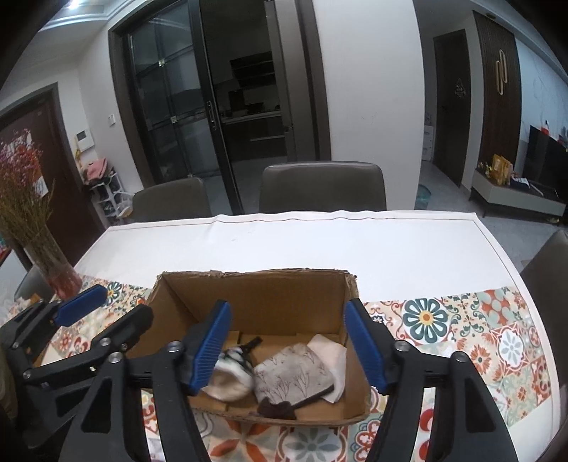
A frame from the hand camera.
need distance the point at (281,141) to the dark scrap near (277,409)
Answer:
~345 cm
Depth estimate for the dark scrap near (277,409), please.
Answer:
~22 cm
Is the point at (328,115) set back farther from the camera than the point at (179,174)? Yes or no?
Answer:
No
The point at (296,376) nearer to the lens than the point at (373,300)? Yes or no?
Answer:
Yes
